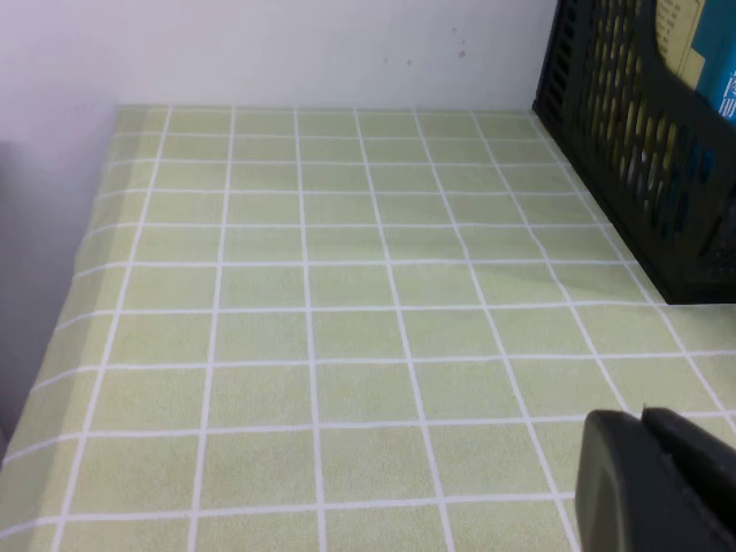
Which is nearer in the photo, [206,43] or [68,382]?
[68,382]

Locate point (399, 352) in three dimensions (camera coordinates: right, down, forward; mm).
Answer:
(15, 35, 349)

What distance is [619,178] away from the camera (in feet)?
1.48

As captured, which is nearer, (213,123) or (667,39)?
(667,39)

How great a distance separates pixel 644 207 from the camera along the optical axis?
42.1cm

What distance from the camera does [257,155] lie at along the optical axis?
0.50 m

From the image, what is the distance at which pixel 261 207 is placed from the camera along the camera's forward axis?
44.4 centimetres

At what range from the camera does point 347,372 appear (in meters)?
0.34

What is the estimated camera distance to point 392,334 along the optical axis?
0.36m

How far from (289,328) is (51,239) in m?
0.36

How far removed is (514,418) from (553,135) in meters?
0.30

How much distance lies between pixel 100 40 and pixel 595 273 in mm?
392

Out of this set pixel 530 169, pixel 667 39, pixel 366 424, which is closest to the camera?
pixel 366 424

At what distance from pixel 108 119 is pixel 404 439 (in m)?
0.39

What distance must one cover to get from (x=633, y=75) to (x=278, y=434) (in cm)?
30.7

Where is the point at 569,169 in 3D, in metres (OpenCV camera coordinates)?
(0.145, -0.083, 0.512)

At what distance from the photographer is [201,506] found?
275mm

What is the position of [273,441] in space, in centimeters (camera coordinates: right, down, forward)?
(-4.2, 6.8, 30.2)

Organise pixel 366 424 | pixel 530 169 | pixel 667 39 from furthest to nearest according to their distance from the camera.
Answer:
pixel 530 169 > pixel 667 39 > pixel 366 424

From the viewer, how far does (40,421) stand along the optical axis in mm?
304

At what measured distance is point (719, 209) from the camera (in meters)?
0.36

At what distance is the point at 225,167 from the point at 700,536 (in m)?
0.44
